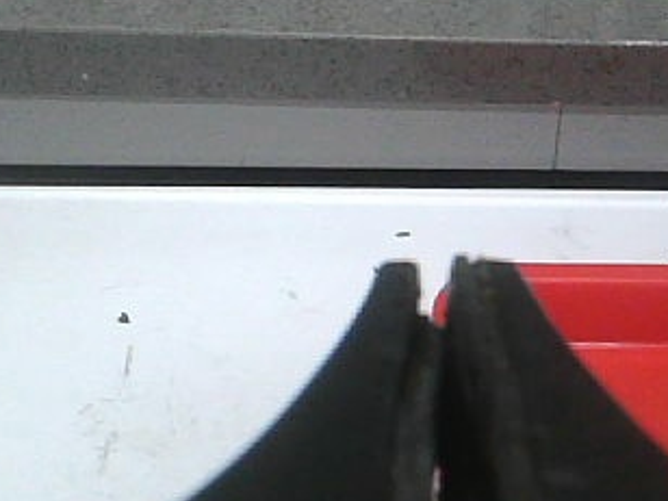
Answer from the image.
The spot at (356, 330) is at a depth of 10.6 cm.
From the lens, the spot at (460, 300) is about 11.1 cm away.
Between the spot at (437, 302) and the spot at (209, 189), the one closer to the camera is the spot at (437, 302).
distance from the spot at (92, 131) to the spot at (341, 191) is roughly 14.0 cm
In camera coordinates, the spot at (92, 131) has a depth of 60.2 cm.
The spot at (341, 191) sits 60.3 cm from the camera.
